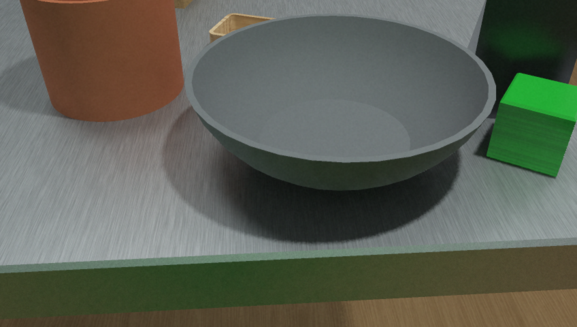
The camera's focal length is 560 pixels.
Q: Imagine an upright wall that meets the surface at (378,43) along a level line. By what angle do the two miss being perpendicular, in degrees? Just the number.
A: 60
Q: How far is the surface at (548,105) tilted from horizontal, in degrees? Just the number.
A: 0
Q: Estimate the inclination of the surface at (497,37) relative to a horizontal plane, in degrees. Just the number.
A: 90
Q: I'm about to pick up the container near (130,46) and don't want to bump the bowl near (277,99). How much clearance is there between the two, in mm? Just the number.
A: 28
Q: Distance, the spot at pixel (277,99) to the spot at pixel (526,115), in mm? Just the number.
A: 118
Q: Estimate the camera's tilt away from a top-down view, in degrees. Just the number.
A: 53
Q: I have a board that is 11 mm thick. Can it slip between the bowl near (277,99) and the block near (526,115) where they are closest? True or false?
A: False.
